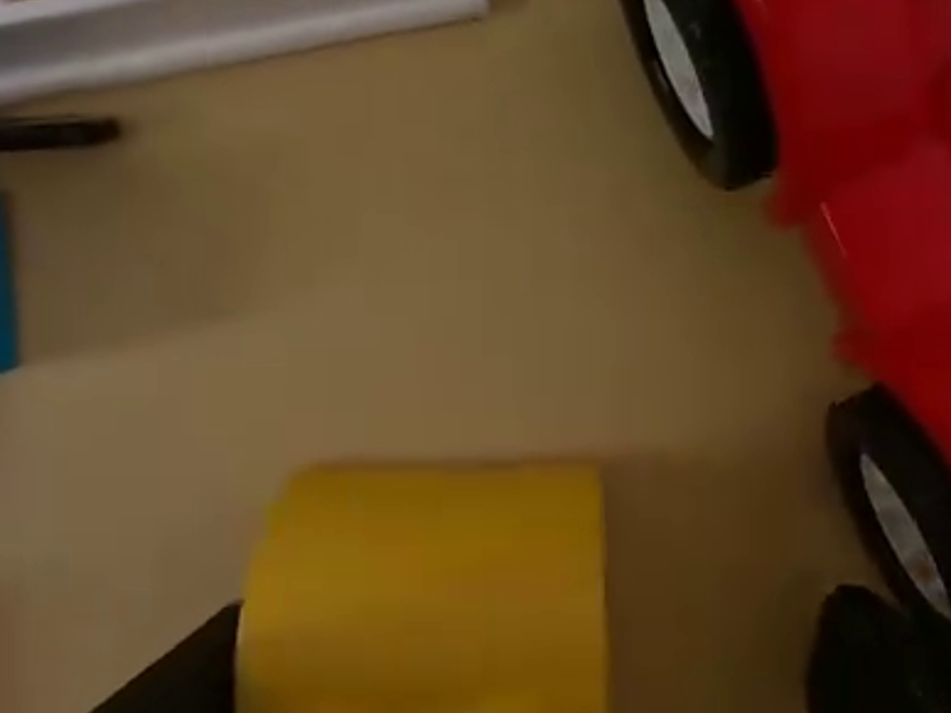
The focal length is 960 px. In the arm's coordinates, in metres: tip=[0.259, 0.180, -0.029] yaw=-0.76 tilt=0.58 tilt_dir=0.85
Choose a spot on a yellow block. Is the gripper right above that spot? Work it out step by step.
Yellow block: pixel (428, 689)
Where the gripper would land: (546, 650)
Gap right in the picture ≈ -0.009 m
Gap up in the picture ≈ 0.001 m
Picture right, in the arm's axes = (cos(yaw), sin(yaw)) = (cos(-0.76), sin(-0.76)) = (0.725, -0.689)
Picture up, in the arm's axes = (-sin(yaw), cos(yaw)) = (0.689, 0.725)
Move = gap right × picture right + gap up × picture up = -0.009 × (0.725, -0.689) + 0.001 × (0.689, 0.725) = (-0.006, 0.007) m
New position = tip + move = (0.259, 0.180) + (-0.006, 0.007) = (0.253, 0.187) m
Distance to move = √((-0.006)² + 0.007²) = 0.009 m
Lined up (within 0.02 m)? 0.009 < 0.02, so yes
